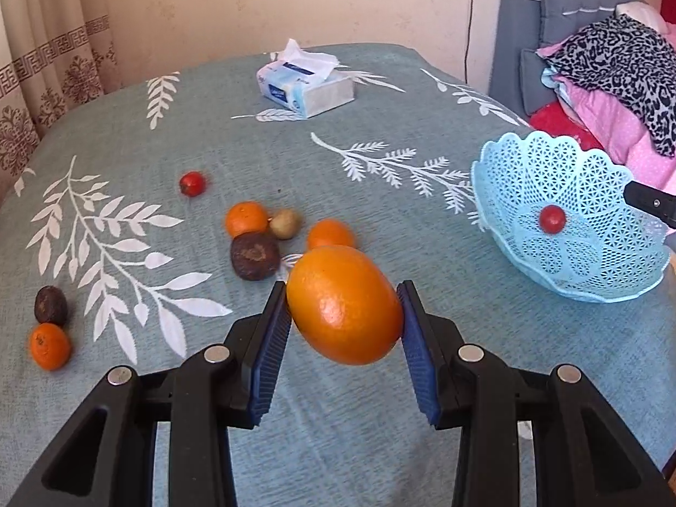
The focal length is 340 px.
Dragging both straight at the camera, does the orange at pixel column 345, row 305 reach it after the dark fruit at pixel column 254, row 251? no
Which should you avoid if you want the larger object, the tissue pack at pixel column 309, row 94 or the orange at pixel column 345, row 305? the orange
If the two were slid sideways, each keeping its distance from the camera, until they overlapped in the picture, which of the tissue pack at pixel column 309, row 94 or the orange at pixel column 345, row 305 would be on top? the orange
